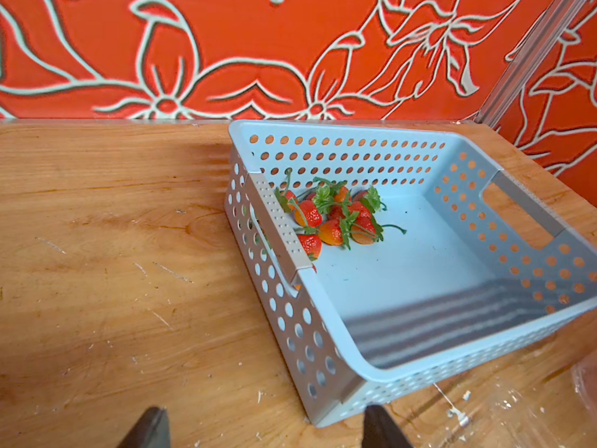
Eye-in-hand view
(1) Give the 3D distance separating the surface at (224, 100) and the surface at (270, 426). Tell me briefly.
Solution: Somewhere around 35.9 cm.
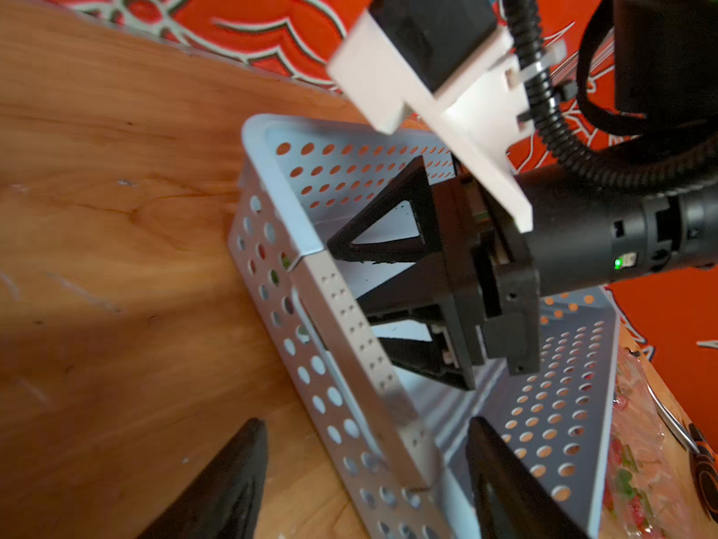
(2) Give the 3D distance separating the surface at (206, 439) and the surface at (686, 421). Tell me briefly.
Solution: Somewhere around 69.1 cm.
